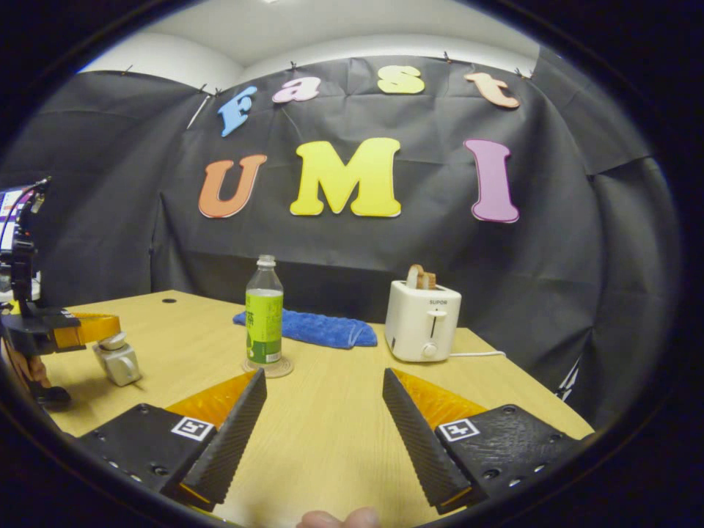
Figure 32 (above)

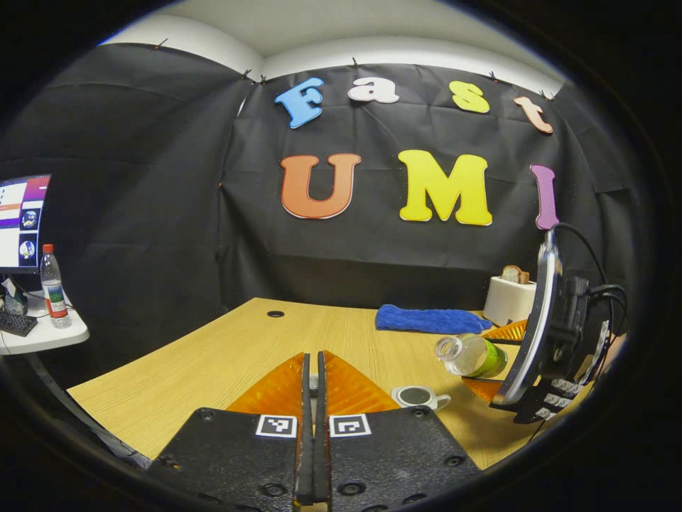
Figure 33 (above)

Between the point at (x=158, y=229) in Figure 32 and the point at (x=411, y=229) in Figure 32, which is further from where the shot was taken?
the point at (x=158, y=229) in Figure 32
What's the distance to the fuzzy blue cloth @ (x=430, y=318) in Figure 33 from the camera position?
64 cm
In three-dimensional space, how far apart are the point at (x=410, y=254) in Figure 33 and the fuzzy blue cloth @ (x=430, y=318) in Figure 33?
26 cm
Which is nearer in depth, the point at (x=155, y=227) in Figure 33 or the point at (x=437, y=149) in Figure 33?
the point at (x=155, y=227) in Figure 33
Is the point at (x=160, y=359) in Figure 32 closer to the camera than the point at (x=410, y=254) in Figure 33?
yep
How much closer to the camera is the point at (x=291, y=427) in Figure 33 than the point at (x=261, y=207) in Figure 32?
71 cm
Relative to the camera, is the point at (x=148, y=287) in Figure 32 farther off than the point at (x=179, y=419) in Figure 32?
yep
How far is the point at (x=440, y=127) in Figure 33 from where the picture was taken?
73 cm
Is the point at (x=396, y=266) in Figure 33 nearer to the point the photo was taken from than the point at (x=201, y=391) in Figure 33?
nope
